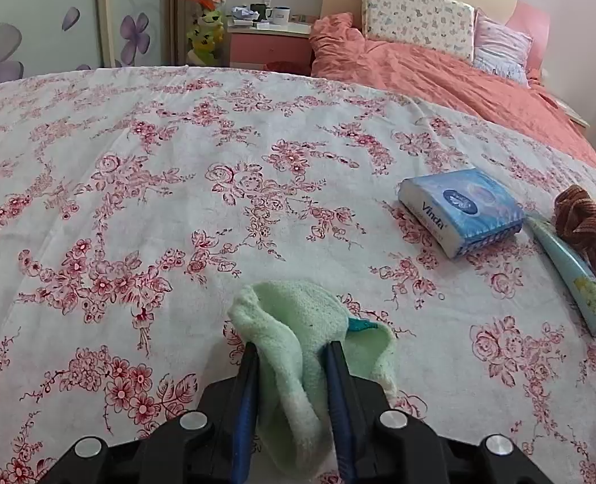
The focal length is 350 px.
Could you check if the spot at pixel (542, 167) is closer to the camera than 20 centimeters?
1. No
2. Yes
1. No

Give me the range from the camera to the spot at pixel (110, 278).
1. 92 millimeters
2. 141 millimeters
2. 141 millimeters

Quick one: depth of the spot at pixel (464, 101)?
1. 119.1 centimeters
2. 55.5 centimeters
1. 119.1 centimeters

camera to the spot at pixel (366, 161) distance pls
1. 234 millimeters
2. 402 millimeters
1. 234 millimeters

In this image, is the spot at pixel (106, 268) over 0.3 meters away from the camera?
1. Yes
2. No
2. No

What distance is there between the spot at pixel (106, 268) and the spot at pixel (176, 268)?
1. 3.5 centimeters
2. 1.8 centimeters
1. 3.5 centimeters

